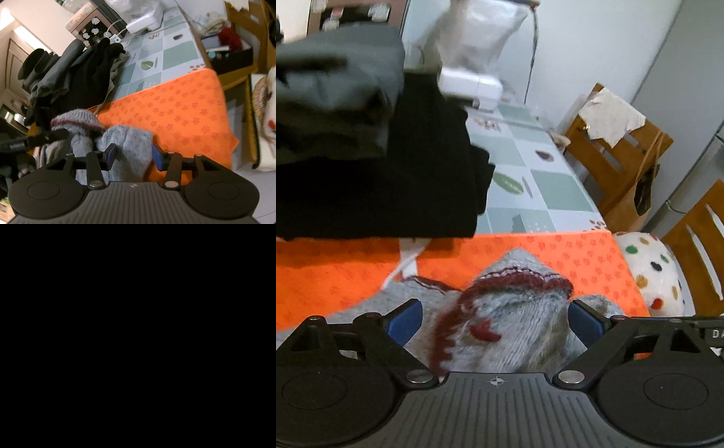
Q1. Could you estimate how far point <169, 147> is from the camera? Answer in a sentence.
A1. The distance between the camera and point <169, 147> comes out to 19.2 cm.

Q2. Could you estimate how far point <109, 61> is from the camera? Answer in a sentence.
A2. The distance between the camera and point <109, 61> comes out to 39.8 cm.

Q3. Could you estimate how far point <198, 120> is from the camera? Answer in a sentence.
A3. The distance between the camera and point <198, 120> comes out to 18.8 cm.

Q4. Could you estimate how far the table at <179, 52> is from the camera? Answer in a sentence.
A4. The distance between the camera and the table at <179, 52> comes out to 32.3 cm.

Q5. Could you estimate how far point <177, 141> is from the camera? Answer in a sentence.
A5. The distance between the camera and point <177, 141> comes out to 18.9 cm.

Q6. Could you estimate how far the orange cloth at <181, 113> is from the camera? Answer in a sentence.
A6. The distance between the camera and the orange cloth at <181, 113> comes out to 21.4 cm.

